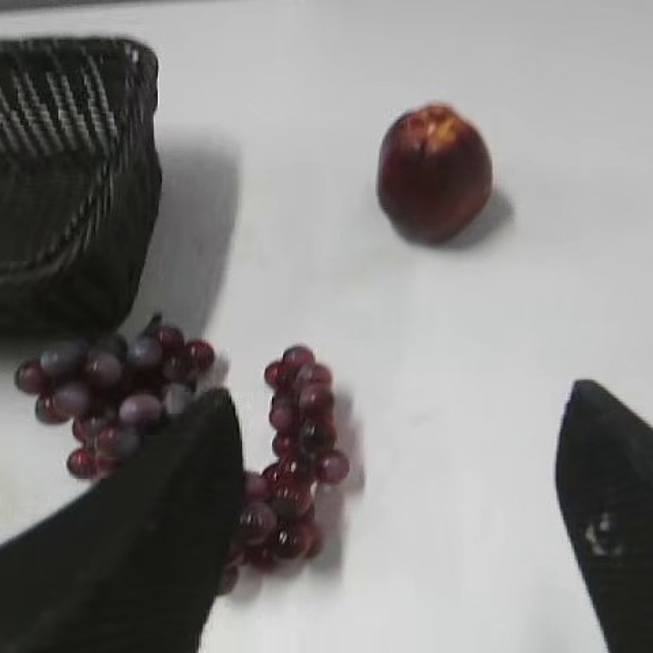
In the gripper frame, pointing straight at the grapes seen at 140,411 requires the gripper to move down.
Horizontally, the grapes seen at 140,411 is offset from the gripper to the left.
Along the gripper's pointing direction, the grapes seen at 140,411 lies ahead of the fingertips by 166 millimeters.
